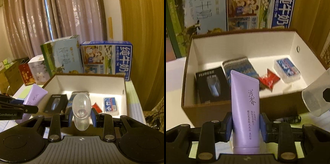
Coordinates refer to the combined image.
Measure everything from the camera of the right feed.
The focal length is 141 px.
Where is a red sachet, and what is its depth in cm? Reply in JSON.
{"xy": [269, 79], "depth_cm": 40.6}
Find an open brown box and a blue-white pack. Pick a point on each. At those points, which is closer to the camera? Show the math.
Open brown box: at (214, 114), depth ~ 26.1 cm
Blue-white pack: at (287, 69), depth ~ 42.3 cm
Comparison: 26.1 < 42.3
Closer to the camera: open brown box
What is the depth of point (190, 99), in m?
0.291
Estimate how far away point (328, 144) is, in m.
0.062
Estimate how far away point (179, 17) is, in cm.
37.2
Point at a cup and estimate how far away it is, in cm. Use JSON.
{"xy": [320, 91], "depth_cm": 18.2}
